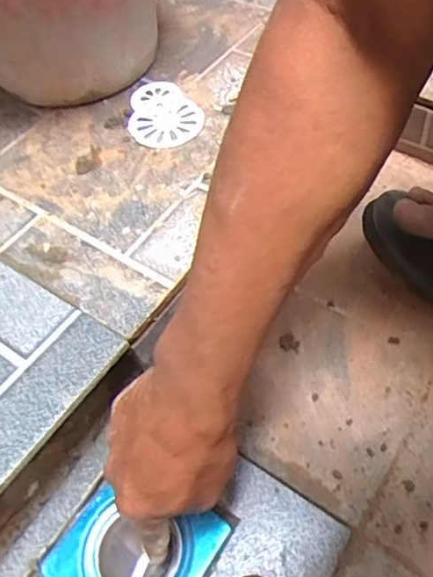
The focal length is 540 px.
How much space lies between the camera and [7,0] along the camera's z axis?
0.448 meters

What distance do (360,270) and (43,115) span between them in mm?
374

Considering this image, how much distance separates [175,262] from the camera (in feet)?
1.494

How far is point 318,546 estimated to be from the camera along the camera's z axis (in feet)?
1.341

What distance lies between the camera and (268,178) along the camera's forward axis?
295mm

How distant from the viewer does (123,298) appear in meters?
0.442

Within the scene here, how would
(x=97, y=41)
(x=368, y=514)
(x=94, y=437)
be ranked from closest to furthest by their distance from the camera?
(x=368, y=514)
(x=94, y=437)
(x=97, y=41)

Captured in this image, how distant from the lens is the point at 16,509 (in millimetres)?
443

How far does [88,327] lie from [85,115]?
26.4 centimetres

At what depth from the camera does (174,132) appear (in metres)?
0.540

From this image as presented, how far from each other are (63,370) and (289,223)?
208mm

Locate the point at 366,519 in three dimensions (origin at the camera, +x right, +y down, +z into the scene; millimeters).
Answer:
(111, 168, 413)

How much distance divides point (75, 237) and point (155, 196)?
3.10 inches

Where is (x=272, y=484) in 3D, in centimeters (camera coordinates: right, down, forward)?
(4.5, 14.9, 43.7)

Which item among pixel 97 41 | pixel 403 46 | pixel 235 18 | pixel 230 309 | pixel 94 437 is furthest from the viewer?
pixel 235 18

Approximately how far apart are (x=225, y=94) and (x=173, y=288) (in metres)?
0.252

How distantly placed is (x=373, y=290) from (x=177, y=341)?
0.791 feet

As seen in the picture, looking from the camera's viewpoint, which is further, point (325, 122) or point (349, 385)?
point (349, 385)

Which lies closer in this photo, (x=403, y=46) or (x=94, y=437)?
(x=403, y=46)

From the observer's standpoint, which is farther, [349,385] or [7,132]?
[7,132]

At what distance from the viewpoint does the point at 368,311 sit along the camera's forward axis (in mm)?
501

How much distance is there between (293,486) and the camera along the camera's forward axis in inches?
17.07

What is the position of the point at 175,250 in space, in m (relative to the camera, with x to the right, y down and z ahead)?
(-0.034, -0.033, 0.461)
